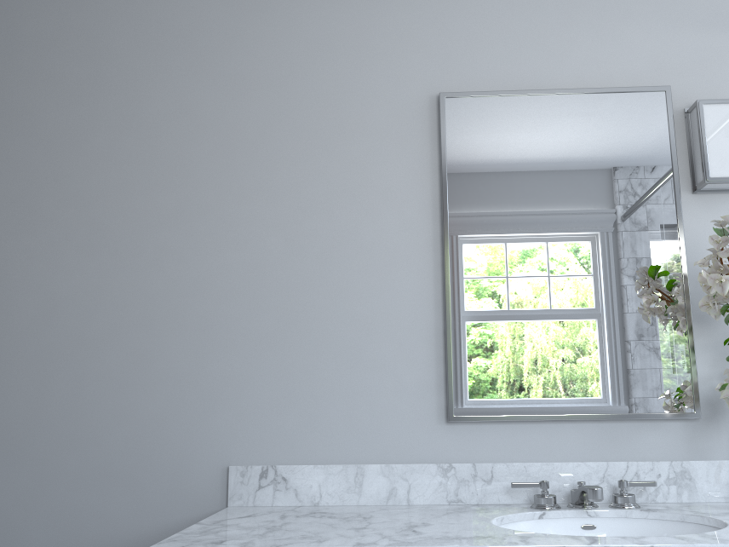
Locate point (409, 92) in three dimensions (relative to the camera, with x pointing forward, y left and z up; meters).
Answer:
(2.31, -0.14, 0.56)

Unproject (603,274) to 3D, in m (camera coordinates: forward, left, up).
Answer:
(2.14, -0.69, 0.00)

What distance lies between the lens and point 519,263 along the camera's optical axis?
7.11ft

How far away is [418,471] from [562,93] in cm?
119

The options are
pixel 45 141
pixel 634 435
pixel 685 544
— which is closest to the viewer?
pixel 685 544

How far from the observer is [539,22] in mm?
2319

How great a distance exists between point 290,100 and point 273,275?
0.55 m

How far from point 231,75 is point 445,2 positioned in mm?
713

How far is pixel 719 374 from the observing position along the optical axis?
2096mm

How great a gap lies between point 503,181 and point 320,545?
118 centimetres

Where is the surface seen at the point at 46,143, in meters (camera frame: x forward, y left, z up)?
(2.38, 0.99, 0.40)

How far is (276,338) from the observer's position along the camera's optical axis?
2211 mm

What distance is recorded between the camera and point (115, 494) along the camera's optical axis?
2172 millimetres

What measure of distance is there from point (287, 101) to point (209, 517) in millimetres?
1224

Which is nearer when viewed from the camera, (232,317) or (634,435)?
(634,435)

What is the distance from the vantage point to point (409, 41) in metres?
2.34

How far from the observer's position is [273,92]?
92.4 inches

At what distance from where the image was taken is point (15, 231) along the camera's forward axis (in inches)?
91.8

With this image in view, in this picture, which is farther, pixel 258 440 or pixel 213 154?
pixel 213 154

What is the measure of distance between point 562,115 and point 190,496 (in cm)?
154

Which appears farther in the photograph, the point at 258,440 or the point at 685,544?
the point at 258,440

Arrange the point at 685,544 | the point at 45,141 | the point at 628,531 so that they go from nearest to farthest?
the point at 685,544
the point at 628,531
the point at 45,141

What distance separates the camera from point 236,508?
82.4 inches
